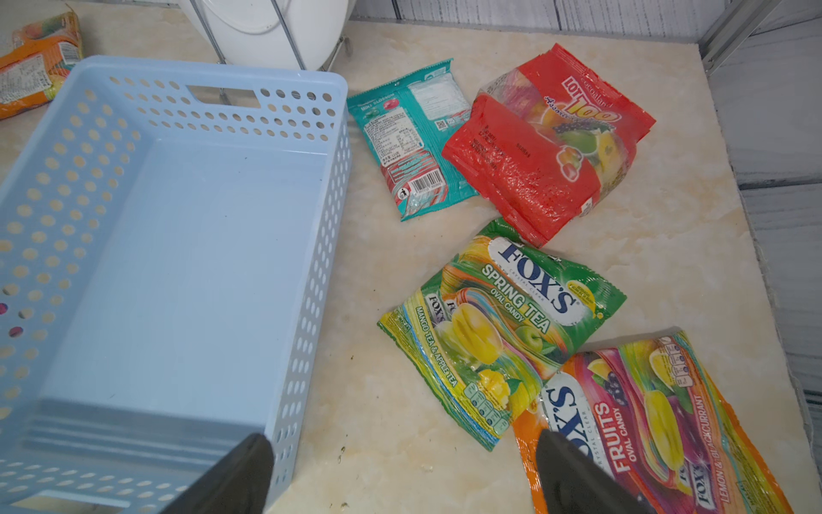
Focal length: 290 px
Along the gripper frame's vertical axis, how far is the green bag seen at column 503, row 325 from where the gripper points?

down by 5.9 centimetres

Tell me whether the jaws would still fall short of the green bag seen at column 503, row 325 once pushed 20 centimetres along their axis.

no

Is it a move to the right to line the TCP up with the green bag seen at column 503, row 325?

yes

